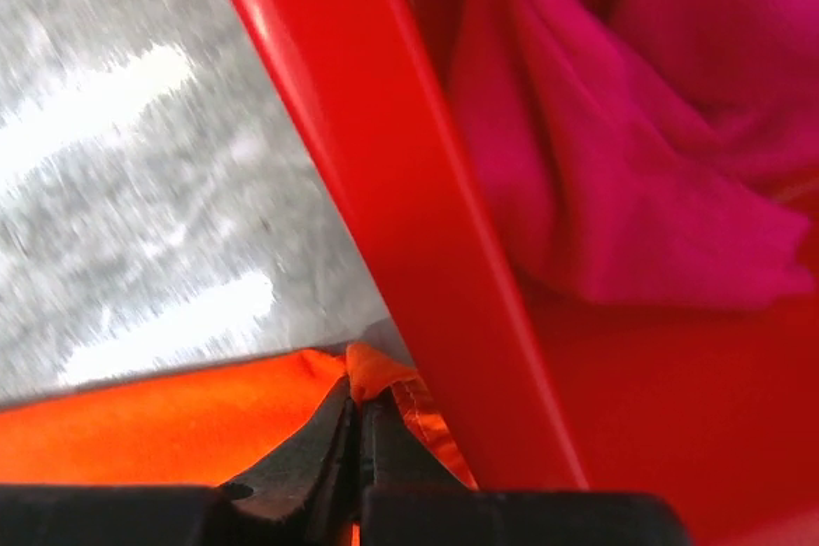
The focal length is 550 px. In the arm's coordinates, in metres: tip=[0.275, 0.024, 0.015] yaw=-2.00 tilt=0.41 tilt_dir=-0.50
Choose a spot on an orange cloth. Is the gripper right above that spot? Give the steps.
Orange cloth: at (198, 426)
Where the gripper would land: (362, 377)
Offset right in the picture ~ -0.046 m
Offset up in the picture ~ -0.012 m
Picture right, in the arm's axes = (cos(yaw), sin(yaw)) = (cos(-2.00), sin(-2.00)) = (-0.416, -0.909)
Picture up, in the arm's axes = (-sin(yaw), cos(yaw)) = (0.909, -0.416)
Move = offset right * picture right + offset up * picture up = -0.046 * (-0.416, -0.909) + (-0.012) * (0.909, -0.416) = (0.008, 0.047) m
Goal = tip + move = (0.275, 0.024) + (0.008, 0.047) = (0.283, 0.071) m
Length of the move = sqrt(0.008**2 + 0.047**2) = 0.048 m
Lined up (within 0.02 m)? 0.048 >= 0.02, so no
